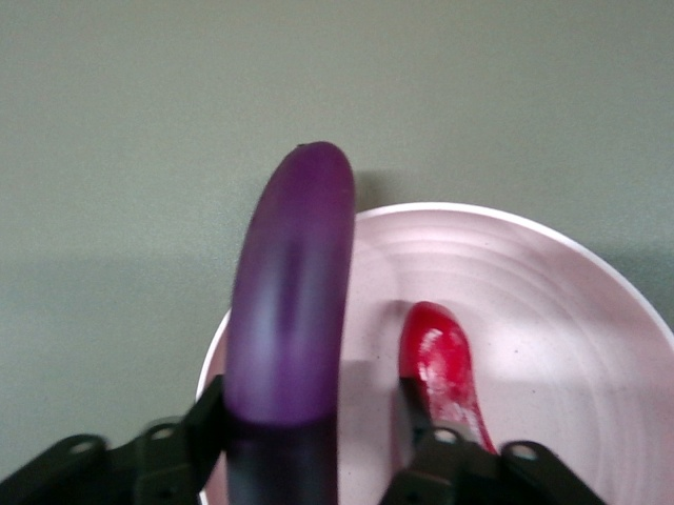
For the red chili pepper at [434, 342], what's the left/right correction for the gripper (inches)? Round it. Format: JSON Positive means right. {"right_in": 2}
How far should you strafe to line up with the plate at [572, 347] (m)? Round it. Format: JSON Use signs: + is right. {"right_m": 0.11}
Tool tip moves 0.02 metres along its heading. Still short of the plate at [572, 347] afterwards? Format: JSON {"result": false}
